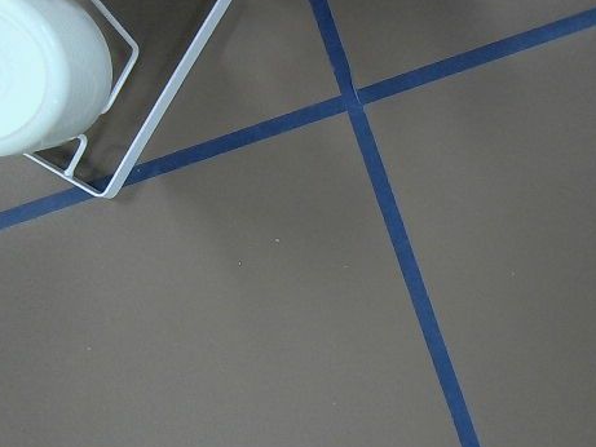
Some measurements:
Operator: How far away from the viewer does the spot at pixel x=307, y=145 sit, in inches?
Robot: Approximately 13.8 in.
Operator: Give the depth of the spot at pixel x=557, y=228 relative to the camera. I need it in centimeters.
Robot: Approximately 33.4 cm.
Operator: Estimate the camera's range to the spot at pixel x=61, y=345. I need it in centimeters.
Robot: Approximately 36.3 cm.
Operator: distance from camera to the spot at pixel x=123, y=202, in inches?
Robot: Approximately 14.2 in.
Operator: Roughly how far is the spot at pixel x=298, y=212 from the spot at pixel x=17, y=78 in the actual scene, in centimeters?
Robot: Approximately 17.6 cm.
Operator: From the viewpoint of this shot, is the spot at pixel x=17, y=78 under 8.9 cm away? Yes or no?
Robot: No.
